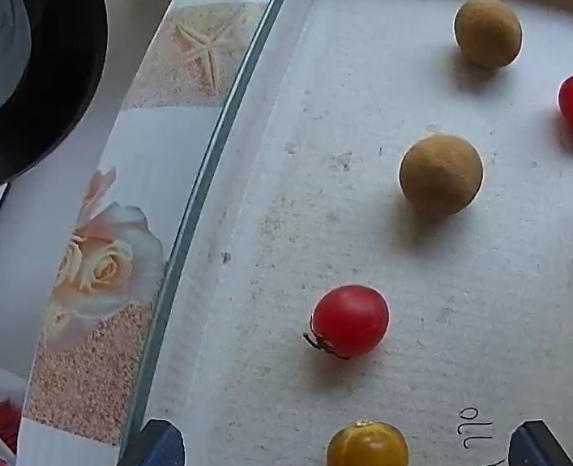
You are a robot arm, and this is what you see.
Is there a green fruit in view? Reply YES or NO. NO.
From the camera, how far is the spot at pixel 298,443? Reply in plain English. Looking through the camera, the spot at pixel 298,443 is about 13 centimetres away.
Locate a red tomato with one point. 348,321
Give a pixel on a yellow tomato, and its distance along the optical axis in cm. 366,461, 11 centimetres
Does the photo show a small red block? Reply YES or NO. NO.
